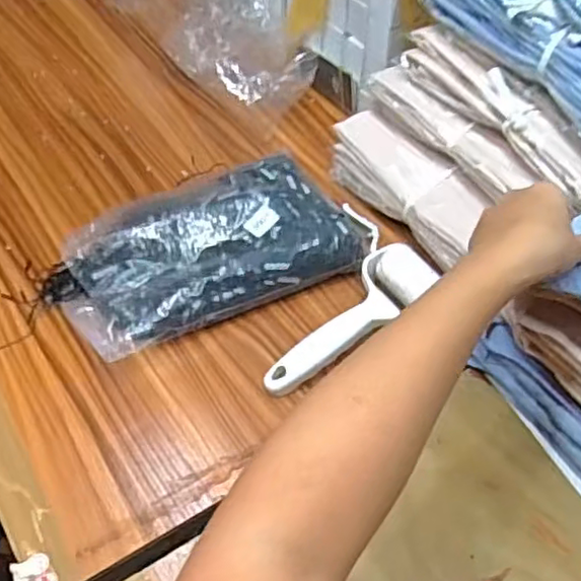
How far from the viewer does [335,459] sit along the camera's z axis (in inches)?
10.77

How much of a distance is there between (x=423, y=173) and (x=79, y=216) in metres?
0.350

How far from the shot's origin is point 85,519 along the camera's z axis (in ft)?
1.577

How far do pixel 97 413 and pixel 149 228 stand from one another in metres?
0.177

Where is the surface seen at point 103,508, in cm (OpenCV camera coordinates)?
(-13.6, 16.1, 48.7)

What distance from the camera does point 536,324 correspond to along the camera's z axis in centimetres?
46.1

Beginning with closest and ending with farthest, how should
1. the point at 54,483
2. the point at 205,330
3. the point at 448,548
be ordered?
the point at 448,548 → the point at 54,483 → the point at 205,330

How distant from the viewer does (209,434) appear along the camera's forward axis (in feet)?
1.715

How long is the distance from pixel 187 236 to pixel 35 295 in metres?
0.148

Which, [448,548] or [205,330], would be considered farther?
[205,330]

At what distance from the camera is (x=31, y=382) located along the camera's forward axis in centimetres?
56.2

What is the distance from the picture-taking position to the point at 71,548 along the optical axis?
0.466 meters

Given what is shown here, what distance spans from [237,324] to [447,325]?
0.311 metres

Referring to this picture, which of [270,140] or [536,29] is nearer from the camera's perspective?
[536,29]

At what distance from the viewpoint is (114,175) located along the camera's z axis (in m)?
0.739

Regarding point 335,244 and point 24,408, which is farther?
point 335,244

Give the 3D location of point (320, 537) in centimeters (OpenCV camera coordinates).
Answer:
(1.3, 10.2, 26.1)

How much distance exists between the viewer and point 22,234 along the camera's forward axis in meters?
0.680

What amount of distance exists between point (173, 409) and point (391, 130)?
36.5cm

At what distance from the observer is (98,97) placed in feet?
2.724

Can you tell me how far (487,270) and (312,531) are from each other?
166mm

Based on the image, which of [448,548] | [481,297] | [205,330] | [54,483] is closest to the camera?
[481,297]

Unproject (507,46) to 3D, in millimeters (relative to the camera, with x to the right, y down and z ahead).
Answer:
(188, -209, 564)
